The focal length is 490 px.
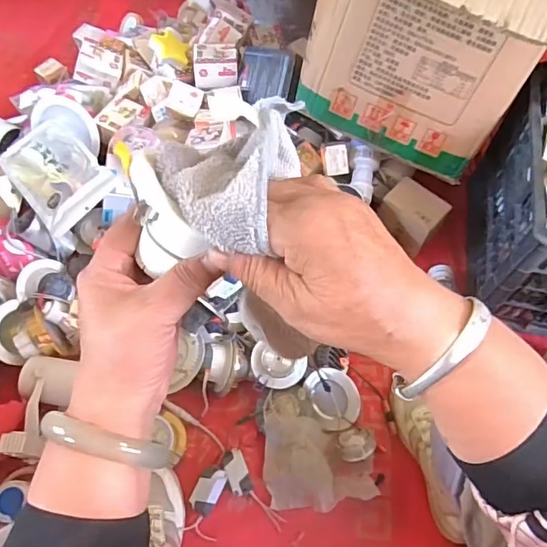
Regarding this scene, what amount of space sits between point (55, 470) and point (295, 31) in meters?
1.086

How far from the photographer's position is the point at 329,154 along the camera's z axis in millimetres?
902

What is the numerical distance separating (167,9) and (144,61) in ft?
1.091

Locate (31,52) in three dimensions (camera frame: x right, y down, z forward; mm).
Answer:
(-581, -530, 1175)

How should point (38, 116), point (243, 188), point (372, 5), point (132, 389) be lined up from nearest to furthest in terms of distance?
point (243, 188)
point (132, 389)
point (372, 5)
point (38, 116)

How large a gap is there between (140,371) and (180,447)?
0.603m

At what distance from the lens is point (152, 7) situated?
1248 mm

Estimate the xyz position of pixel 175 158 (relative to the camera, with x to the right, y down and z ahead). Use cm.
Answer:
(-5.3, -6.3, 26.6)

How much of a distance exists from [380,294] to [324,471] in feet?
1.909

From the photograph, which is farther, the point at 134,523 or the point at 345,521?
the point at 345,521

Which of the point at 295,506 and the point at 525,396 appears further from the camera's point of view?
the point at 295,506

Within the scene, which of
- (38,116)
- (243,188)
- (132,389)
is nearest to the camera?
(243,188)

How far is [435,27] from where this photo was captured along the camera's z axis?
70.0 centimetres

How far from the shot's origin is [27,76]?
1.148 m

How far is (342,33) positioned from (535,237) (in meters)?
0.414

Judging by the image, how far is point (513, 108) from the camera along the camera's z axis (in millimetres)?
857

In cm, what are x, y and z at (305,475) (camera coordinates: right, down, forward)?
(4.8, 30.3, 73.7)

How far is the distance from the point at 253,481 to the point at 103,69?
2.685 feet

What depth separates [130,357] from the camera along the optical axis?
262 mm

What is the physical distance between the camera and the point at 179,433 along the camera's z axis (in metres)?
0.831

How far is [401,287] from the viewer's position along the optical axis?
0.738 ft

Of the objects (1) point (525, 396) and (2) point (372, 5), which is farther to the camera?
(2) point (372, 5)

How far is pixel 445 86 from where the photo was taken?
0.748 metres
